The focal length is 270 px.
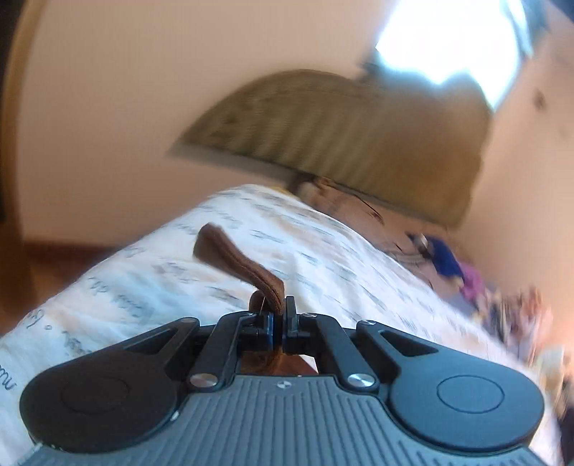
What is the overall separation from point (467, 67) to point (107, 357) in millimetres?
1347

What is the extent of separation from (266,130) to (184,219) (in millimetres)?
406

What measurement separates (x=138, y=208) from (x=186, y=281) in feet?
1.675

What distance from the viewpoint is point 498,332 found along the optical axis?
2.634ft

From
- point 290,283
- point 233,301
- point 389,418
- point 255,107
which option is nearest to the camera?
point 389,418

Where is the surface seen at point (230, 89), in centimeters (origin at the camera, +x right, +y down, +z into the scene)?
(-12.1, -34.9, 54.1)

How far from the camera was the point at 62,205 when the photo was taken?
515 mm

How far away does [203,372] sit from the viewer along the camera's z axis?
62 millimetres

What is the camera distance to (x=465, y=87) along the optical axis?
79.8cm

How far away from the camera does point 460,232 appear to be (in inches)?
76.00

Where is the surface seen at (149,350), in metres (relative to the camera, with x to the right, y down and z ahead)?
(-0.043, 0.036, 0.073)

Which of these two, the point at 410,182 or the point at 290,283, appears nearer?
the point at 290,283

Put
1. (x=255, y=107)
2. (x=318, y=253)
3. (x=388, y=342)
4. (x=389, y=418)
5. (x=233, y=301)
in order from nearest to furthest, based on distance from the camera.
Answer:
(x=389, y=418) < (x=388, y=342) < (x=233, y=301) < (x=318, y=253) < (x=255, y=107)

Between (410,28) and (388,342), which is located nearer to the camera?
(388,342)

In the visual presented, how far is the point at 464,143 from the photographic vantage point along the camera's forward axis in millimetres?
1071

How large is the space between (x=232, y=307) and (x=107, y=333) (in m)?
0.120

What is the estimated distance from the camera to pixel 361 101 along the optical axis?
677 millimetres

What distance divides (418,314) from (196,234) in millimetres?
364

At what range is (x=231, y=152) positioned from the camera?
0.631 m

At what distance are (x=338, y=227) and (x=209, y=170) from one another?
398 millimetres

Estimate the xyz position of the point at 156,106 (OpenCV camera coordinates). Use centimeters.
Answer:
(-27.7, -29.4, 49.0)

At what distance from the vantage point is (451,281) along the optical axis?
0.847m

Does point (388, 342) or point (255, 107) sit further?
point (255, 107)
